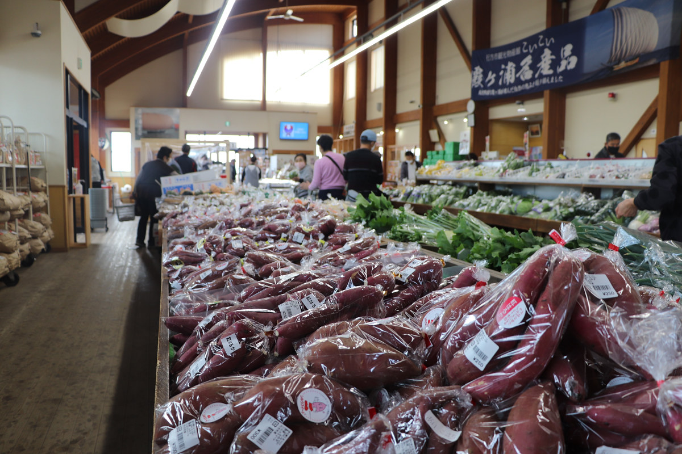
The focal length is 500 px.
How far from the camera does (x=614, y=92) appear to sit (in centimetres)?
788

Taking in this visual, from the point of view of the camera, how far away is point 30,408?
2.47 m

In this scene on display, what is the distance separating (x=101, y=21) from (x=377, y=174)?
6067 mm

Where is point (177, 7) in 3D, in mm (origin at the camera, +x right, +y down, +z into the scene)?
(-3363, -4522, 10305)

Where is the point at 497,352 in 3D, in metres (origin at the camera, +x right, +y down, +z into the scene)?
(0.27, 0.22, 0.87)

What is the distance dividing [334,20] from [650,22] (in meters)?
12.3

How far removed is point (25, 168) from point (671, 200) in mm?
6640

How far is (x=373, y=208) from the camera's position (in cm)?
352

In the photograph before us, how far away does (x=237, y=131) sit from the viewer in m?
16.5

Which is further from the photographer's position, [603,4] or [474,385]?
[603,4]

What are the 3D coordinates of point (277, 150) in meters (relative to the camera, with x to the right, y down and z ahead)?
(-2.11, -2.54, 16.52)

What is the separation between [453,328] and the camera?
3.35ft

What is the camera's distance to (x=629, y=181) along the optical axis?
14.3 feet

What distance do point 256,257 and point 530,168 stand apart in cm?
459

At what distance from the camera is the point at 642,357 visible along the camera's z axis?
80 centimetres

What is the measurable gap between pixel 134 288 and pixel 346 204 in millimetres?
2264

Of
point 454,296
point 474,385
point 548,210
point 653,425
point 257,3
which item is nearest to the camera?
point 653,425

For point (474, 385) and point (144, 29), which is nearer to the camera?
point (474, 385)

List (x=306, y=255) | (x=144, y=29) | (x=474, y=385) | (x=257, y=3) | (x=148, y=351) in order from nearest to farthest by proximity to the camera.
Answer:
(x=474, y=385) → (x=306, y=255) → (x=148, y=351) → (x=144, y=29) → (x=257, y=3)

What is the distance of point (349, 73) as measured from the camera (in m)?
17.5

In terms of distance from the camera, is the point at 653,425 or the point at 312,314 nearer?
the point at 653,425

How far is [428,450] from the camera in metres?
0.79

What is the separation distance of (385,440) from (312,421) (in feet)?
0.46
